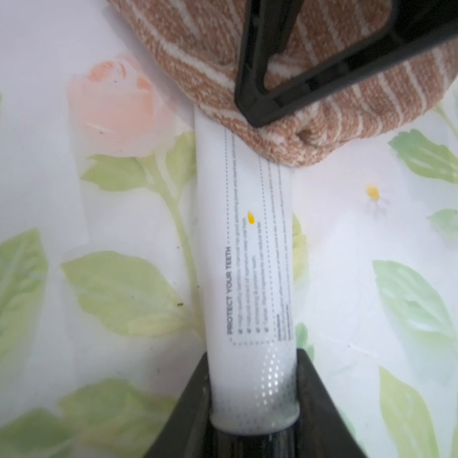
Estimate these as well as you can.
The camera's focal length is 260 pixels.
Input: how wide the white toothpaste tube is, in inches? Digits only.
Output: 1.4
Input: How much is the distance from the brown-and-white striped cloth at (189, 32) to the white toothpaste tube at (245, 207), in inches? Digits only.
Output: 3.0
